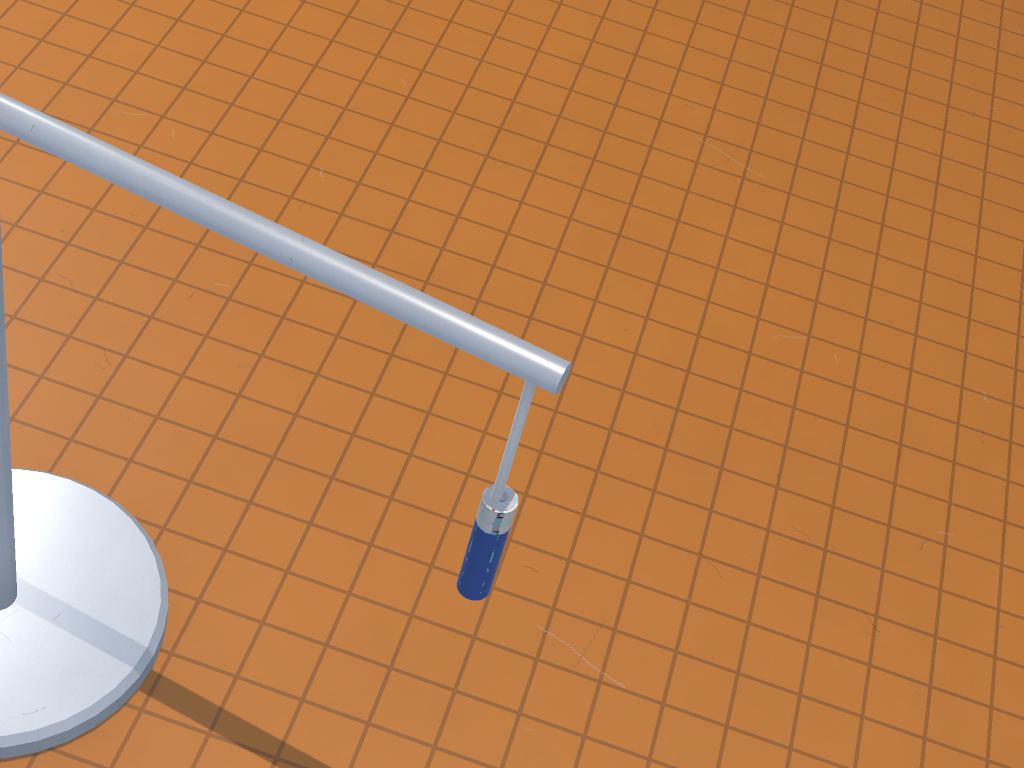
Between the spot at 244,605 and the battery at 486,544, the one lying at greater depth is the spot at 244,605.
The distance separating the spot at 10,640 and the battery at 486,544 is roughly 23.8 centimetres.
The distance between the camera and the spot at 109,560 comes out to 64.6 centimetres.
Measured from the camera, the spot at 37,734 is 59.1 centimetres away.
The camera sees the spot at 130,595 at a depth of 63.7 centimetres.
Straight-line distance, the spot at 94,590 to the spot at 109,560: 1.5 centimetres.
The depth of the spot at 94,590 is 63.5 centimetres.
